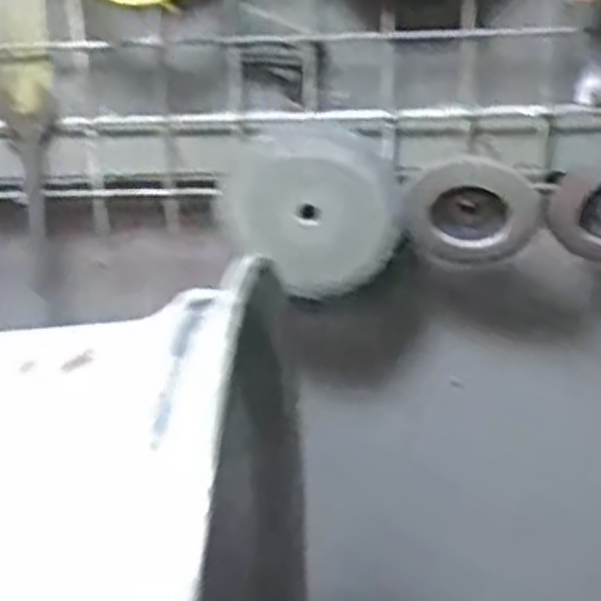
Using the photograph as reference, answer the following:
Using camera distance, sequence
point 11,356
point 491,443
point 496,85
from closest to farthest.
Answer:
point 11,356 → point 496,85 → point 491,443

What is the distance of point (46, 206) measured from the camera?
75.2cm

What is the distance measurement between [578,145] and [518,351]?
0.21 meters

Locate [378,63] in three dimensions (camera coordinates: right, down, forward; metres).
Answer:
(0.055, -0.165, 0.703)

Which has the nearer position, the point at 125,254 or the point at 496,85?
the point at 496,85

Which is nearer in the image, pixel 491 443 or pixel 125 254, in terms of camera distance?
pixel 125 254

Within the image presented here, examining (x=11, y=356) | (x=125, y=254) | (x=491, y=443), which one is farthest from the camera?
(x=491, y=443)

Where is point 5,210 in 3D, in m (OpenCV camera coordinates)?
(-0.227, -0.070, 0.779)

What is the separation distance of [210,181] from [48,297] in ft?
0.57

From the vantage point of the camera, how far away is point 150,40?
2.350 ft

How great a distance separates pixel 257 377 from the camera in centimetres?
65.9

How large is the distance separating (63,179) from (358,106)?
225 mm

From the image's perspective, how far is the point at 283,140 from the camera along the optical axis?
0.72 m

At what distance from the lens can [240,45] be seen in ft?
2.31

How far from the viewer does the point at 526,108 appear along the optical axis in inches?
27.78

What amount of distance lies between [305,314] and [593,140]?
251 millimetres

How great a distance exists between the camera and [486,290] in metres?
0.83

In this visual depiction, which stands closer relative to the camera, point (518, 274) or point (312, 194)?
point (312, 194)

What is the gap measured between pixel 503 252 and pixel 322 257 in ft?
0.43

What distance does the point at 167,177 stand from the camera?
29.11 inches

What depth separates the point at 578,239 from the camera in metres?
0.74

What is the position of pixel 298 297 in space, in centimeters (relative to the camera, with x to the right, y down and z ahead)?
(-0.1, -0.3, 76.6)

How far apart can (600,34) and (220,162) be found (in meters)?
0.28
